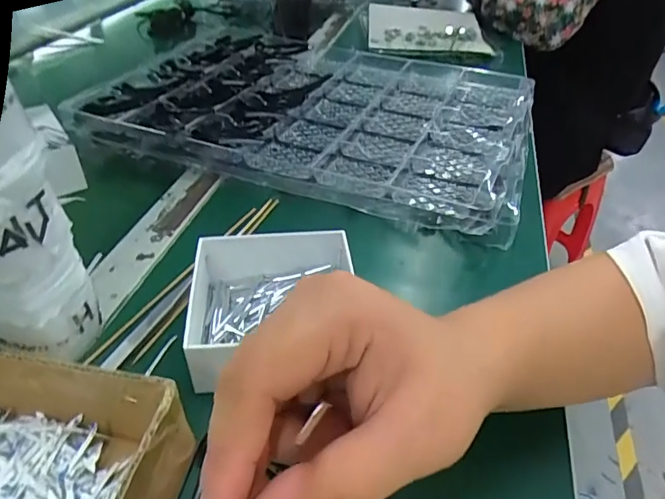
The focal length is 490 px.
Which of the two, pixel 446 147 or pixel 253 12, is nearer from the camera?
pixel 446 147

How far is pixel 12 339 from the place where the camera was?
0.284 metres

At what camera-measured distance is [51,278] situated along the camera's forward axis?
10.67 inches

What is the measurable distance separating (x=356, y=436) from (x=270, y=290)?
0.221 metres

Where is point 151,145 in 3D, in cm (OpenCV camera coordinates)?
(-18.0, -10.3, 49.0)

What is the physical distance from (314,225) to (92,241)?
25.9 centimetres

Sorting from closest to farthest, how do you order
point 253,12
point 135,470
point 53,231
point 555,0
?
point 135,470 < point 53,231 < point 555,0 < point 253,12

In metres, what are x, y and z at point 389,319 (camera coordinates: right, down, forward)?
(0.018, 0.022, 0.155)

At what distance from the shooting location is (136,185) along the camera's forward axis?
507 millimetres

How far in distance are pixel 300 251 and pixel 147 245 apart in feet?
0.446

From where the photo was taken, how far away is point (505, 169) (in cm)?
44.1

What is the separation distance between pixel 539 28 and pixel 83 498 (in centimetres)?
88.0

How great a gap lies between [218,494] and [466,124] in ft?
1.562

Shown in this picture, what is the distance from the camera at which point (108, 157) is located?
50.1 cm

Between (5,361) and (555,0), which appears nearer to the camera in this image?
(5,361)

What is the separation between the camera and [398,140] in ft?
1.620

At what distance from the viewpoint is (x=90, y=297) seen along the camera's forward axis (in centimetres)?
31.3

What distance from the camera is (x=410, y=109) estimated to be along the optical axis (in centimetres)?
55.3

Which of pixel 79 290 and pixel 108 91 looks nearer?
pixel 79 290

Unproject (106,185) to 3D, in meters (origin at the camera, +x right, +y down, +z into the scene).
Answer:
(-0.236, -0.067, 0.513)

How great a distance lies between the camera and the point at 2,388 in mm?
260

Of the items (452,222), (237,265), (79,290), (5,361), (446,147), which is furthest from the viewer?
(446,147)

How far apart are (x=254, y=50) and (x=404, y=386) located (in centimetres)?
60.3
